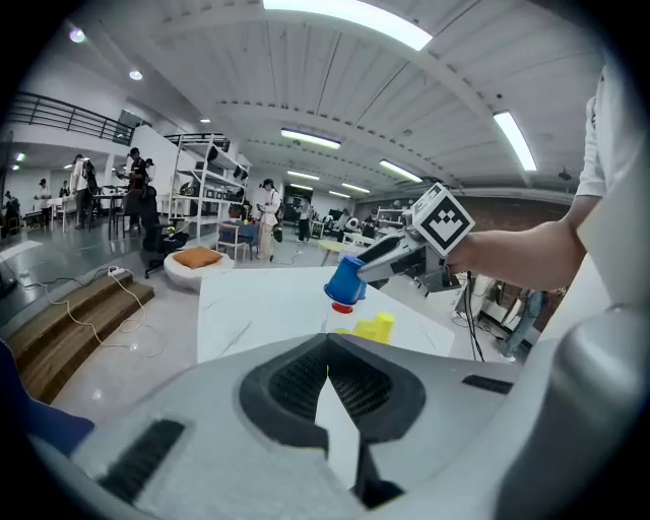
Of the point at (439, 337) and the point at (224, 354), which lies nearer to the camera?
the point at (224, 354)

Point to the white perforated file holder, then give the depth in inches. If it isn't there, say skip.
skip

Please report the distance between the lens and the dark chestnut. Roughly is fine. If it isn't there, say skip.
skip

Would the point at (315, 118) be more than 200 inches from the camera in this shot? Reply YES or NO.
NO

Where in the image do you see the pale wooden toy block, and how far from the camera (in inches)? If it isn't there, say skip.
skip

